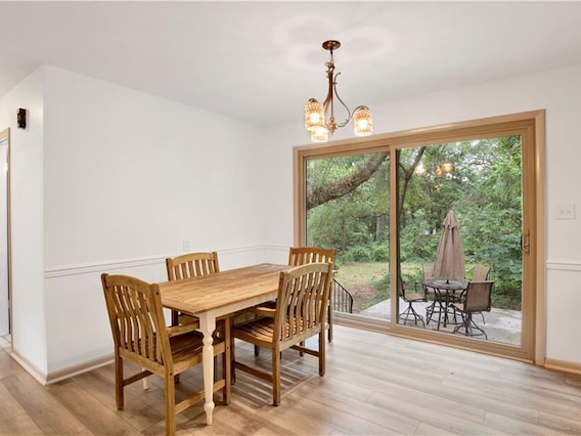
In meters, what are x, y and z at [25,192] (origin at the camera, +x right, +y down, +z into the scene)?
(-2.13, -0.20, 2.76)

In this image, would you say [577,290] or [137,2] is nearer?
[137,2]

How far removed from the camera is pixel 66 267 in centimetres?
265

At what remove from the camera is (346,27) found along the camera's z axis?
6.88 ft

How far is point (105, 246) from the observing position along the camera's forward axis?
9.56 ft

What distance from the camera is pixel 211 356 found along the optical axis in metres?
2.05

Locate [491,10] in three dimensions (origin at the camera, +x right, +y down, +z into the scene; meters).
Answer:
(1.11, -1.15, 1.97)

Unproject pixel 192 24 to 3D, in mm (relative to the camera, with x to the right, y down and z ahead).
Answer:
(-576, -1142, 2045)

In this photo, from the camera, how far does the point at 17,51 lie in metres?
2.33

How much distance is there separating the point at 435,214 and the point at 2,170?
4.28 meters

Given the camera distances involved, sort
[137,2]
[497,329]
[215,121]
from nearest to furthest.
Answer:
[137,2], [497,329], [215,121]

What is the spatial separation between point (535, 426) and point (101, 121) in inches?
146

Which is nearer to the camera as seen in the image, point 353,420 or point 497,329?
point 353,420

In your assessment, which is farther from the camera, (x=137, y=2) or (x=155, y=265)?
(x=155, y=265)

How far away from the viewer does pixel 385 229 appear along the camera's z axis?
147 inches

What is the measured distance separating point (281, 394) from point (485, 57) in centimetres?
281

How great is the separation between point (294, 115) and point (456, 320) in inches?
107

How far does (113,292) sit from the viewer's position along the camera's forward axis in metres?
2.02

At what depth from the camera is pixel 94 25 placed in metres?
2.03

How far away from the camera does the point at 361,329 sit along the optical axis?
3.79 m

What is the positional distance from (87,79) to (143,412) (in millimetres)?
2532

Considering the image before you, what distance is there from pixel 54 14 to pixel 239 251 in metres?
2.87

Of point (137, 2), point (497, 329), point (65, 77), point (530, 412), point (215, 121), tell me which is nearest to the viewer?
point (137, 2)
